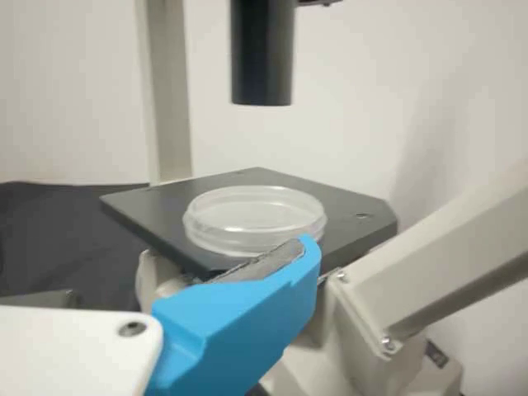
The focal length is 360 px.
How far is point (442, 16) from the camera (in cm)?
34.6
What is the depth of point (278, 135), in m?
0.53
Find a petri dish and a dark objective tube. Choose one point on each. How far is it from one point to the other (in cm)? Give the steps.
Petri dish: pixel (254, 216), depth ≈ 23.8 cm
Dark objective tube: pixel (262, 49), depth ≈ 22.9 cm
Offset across the image ≈ 10.7 cm
Depth offset = 23.8 - 22.9 = 0.9 cm
Distance = √(offset across the image² + depth offset²) = √(10.7² + 0.9²) = 10.7 cm
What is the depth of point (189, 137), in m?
0.36
